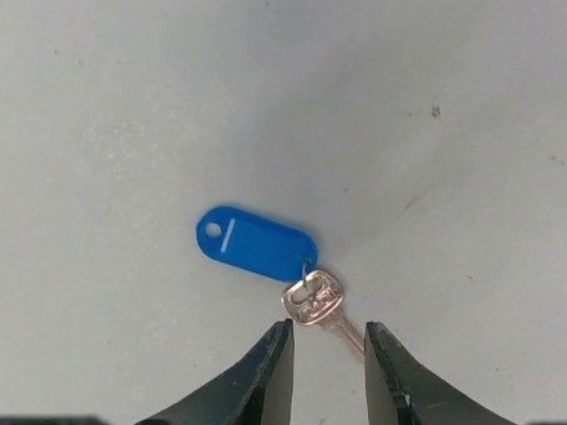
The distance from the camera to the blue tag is 0.197 m.
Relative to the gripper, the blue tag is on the left.
